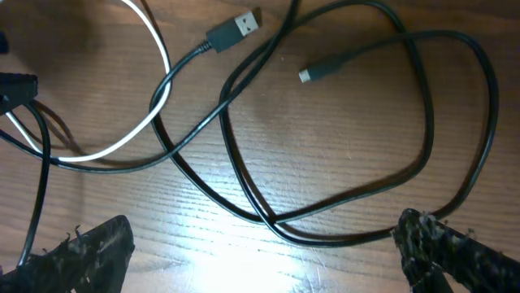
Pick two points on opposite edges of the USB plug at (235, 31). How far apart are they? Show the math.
Real size: about 1.4 cm
Edges: (229, 20), (240, 40)
Apparent size = sqrt((240 - 229)^2 + (40 - 20)^2) = 23 px
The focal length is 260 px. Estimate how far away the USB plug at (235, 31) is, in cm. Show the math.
Distance = focal length * real size / apparent size = 260 * 1.4 / 23 = 15.8 cm
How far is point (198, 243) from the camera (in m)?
0.206
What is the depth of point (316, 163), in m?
0.186
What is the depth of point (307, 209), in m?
0.192
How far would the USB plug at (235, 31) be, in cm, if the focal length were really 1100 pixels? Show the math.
Distance = focal length * real size / apparent size = 1100 * 1.4 / 23 = 67.0 cm
